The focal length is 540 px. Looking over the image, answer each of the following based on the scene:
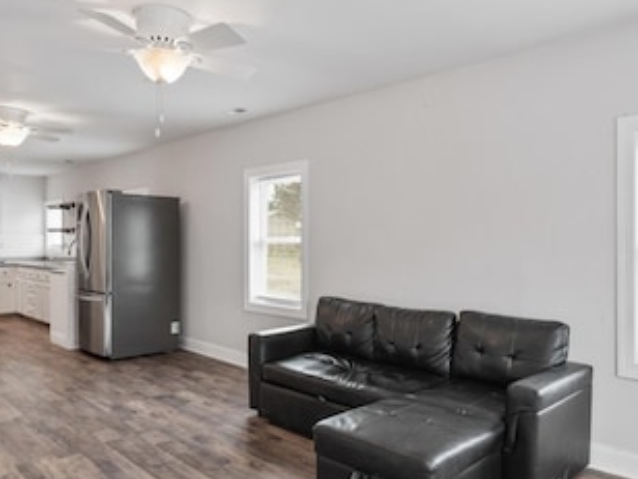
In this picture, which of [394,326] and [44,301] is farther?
[44,301]

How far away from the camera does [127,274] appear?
617 centimetres

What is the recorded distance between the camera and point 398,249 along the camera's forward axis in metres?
4.22

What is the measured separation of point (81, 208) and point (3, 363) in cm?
187

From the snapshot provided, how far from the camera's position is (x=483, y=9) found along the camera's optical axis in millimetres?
2880

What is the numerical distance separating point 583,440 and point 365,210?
2348mm

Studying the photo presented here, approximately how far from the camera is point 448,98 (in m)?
3.86

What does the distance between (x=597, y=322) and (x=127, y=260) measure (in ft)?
16.1

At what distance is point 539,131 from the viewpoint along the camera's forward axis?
3.34 m

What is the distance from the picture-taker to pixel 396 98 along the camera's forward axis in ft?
13.9

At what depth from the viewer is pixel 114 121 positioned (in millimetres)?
5731

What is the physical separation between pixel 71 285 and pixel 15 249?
4459 millimetres

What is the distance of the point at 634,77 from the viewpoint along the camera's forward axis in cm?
294

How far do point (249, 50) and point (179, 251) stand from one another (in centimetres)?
357

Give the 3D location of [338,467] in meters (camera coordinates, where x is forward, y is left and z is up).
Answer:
(2.48, -0.10, -1.07)

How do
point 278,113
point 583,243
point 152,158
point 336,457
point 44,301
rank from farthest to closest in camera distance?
point 44,301, point 152,158, point 278,113, point 583,243, point 336,457

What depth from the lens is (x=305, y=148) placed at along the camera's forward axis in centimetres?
504

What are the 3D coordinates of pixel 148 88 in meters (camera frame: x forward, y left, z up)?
(4.47, 1.36, 1.22)

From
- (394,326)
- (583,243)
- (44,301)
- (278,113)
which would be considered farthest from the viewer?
(44,301)

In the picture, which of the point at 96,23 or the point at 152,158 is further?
the point at 152,158

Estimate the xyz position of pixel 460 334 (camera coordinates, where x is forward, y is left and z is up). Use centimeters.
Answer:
(344, -94, -62)

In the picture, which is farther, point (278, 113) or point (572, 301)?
point (278, 113)

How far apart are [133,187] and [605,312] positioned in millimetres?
6459
